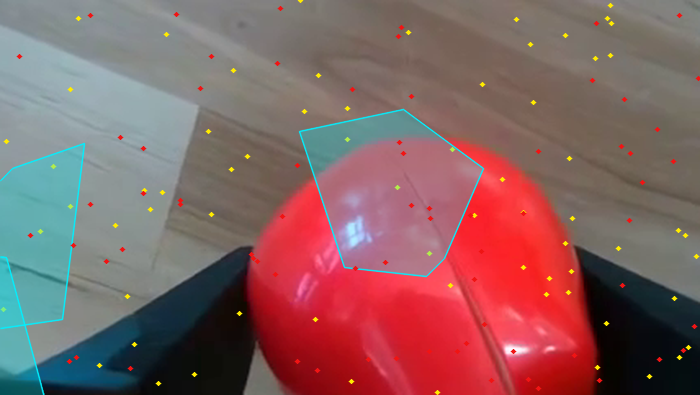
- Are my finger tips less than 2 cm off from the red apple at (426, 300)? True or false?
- False
